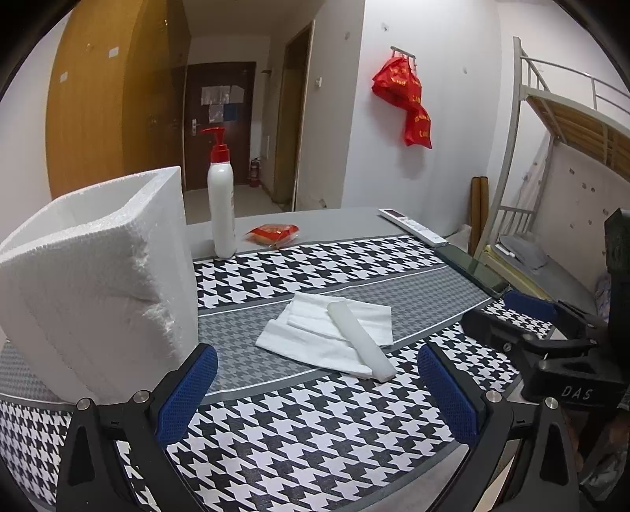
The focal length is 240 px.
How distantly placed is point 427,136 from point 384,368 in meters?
1.576

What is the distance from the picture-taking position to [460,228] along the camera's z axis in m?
1.943

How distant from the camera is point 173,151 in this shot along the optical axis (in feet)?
7.192

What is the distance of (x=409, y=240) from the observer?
483 millimetres

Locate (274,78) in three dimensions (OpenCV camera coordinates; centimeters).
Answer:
(-53.8, -246.9, 229.7)

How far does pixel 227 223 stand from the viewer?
0.332 meters

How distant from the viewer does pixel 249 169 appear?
3.396 metres

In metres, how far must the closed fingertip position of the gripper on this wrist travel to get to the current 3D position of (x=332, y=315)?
0.139

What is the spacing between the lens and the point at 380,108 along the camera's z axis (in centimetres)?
115.1

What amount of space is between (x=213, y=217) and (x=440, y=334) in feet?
1.122

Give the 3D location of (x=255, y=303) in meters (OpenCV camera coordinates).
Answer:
(-0.074, 0.035, 0.286)

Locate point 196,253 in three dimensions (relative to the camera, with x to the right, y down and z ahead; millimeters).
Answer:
(-202, -35, 369)

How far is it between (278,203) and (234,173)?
1.216 meters

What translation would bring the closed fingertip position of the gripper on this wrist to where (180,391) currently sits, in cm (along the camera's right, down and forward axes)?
(-5.0, 0.8, -5.9)

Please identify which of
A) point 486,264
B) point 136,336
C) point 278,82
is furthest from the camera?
point 278,82

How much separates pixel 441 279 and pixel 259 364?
31.6cm

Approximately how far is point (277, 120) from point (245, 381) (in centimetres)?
285.3

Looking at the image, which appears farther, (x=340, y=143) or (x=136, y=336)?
(x=340, y=143)

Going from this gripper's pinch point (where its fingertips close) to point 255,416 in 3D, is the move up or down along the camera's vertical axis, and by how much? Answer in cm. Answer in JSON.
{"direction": "down", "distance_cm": 8.2}

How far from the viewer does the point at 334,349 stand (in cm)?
23.1

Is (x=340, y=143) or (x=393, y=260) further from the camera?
(x=340, y=143)

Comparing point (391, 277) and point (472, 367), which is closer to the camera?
point (472, 367)

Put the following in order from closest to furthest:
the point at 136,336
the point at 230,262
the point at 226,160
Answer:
the point at 136,336 < the point at 226,160 < the point at 230,262

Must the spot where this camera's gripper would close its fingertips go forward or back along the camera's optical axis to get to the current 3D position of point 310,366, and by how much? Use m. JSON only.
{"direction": "forward", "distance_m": 0.088}

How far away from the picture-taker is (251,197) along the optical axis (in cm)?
301.1

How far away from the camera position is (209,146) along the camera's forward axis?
301.3 centimetres

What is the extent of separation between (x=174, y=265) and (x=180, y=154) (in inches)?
141.12
